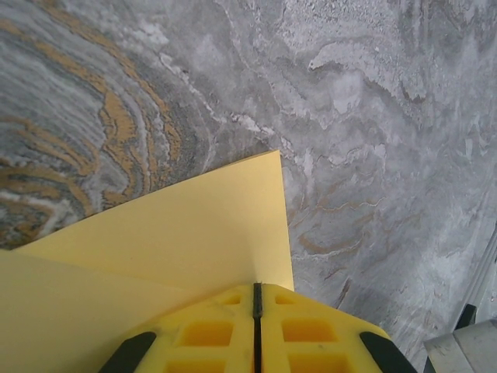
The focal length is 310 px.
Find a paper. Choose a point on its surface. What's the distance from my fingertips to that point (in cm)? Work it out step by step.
Where the fingertips would meet: pixel (256, 301), depth ≈ 9.3 cm
Paper: pixel (210, 233), depth ≈ 7.9 cm
Ahead = object depth − fingertip depth = 7.9 − 9.3 = -1.4 cm
Right of the fingertips ≈ -1.2 cm
Down from the fingertips ≈ -2.3 cm
Straight-line distance = √(ahead² + right² + down²) = √((-1.4)² + (-1.2)² + (-2.3)²) = 2.9 cm
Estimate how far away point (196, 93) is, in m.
0.07
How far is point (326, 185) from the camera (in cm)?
12.0
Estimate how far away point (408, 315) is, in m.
0.22
